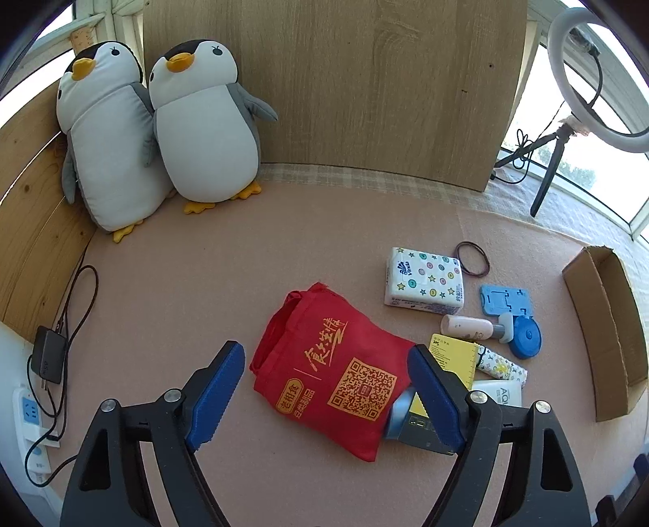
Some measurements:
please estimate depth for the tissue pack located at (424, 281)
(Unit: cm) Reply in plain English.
Around 21.3 cm.
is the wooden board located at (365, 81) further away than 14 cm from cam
yes
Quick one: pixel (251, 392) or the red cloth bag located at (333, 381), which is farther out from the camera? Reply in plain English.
Pixel (251, 392) is the more distant one.
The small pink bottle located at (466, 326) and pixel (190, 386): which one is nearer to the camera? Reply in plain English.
Looks like pixel (190, 386).
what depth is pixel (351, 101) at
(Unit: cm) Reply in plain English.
Roughly 26.7 cm from the viewpoint.
